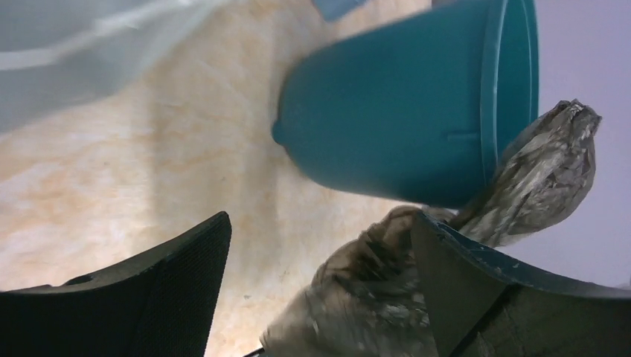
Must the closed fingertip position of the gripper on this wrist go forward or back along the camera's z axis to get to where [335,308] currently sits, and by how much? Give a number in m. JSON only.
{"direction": "forward", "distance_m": 0.118}

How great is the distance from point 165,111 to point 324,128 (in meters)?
0.167

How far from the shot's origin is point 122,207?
29.7 centimetres

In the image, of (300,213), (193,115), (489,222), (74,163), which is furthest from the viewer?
(300,213)

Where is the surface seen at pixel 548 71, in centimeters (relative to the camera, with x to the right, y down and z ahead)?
(50.8, -24.1, 71.1)

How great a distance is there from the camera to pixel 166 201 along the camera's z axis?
1.075 ft

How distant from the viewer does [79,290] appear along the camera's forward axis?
2.37 inches

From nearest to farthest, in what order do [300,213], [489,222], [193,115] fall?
[489,222], [193,115], [300,213]

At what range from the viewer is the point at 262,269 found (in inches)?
16.97

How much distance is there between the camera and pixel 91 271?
28.1cm

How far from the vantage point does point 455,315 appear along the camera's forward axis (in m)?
0.099

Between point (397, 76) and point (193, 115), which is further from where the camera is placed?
point (193, 115)

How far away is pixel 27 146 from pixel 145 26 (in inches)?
5.66

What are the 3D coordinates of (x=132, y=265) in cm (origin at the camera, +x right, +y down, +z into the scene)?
(-5.2, 2.4, 8.8)

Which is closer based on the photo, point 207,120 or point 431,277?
point 431,277

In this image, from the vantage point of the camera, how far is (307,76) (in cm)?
39.2

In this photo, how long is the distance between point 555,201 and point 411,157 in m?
0.115

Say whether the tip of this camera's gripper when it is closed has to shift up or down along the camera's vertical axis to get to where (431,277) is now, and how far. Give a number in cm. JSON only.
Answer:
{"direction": "down", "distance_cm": 1.8}

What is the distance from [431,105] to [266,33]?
0.253 meters

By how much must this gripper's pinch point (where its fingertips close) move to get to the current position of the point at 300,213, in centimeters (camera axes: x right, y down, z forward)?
(-3.1, 3.3, 33.3)

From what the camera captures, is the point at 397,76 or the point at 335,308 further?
the point at 397,76

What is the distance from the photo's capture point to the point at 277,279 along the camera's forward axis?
0.453 m

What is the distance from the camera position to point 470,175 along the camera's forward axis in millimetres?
264

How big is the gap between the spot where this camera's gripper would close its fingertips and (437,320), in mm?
63

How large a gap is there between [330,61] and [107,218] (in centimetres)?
27.9

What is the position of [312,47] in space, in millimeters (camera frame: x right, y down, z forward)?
(-13, -196, 482)

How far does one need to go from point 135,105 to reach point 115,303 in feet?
0.936
